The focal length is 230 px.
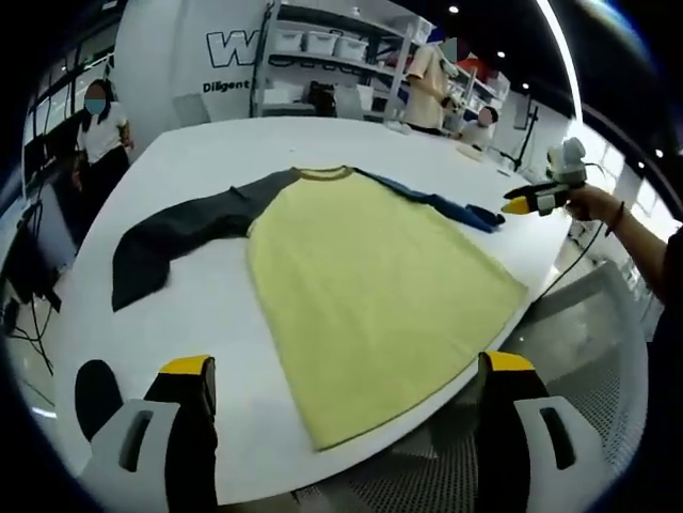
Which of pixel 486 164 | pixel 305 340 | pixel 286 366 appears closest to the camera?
pixel 286 366

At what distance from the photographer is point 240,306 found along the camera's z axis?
7.80 inches

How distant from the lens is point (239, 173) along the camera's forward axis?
1.306 feet

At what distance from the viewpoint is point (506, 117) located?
3239mm

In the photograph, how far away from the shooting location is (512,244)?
1.338ft

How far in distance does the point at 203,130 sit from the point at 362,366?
945 millimetres

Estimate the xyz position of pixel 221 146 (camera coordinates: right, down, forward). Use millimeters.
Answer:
(-355, -310, 515)

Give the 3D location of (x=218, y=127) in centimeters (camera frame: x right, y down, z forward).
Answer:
(-51.8, -51.8, 69.6)

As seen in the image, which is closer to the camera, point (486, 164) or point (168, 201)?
point (168, 201)

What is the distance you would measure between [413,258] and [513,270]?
217 mm

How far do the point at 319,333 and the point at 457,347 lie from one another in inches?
5.63

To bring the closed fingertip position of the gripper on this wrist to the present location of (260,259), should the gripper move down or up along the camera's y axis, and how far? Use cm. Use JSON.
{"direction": "up", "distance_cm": 4.8}

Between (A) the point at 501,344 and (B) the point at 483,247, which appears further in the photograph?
(B) the point at 483,247

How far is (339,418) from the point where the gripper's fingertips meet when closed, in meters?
0.07

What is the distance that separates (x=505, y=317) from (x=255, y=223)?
362mm

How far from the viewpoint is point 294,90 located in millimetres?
1850

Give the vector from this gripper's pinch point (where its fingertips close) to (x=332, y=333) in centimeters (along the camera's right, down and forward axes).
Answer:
(-1.1, 1.9, 7.3)

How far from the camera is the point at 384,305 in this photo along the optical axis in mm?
231

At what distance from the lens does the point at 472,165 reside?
3.057 ft

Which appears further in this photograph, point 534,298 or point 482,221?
point 482,221

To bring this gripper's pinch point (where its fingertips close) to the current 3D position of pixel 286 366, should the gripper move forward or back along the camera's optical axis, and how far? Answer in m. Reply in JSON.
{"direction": "forward", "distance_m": 0.042}

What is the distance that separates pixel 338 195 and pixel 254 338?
281 mm

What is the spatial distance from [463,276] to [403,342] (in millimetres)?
151

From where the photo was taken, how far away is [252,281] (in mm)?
222

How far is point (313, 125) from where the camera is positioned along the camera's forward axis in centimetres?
83.3

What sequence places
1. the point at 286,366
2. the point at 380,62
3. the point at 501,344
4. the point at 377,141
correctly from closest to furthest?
the point at 286,366
the point at 501,344
the point at 377,141
the point at 380,62

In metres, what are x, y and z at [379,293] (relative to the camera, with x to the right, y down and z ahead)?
(0.035, 0.039, 0.242)
